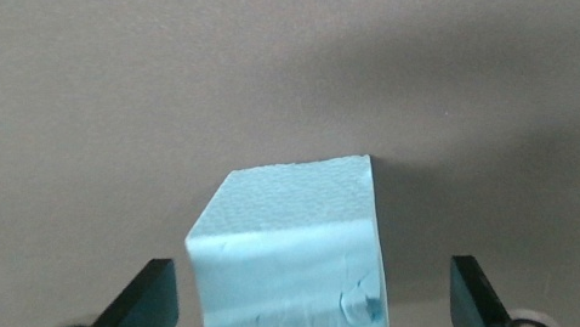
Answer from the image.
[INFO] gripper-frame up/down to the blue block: 2.6 centimetres up.
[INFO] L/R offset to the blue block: 0.7 centimetres to the left.
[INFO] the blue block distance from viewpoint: 13.4 centimetres.
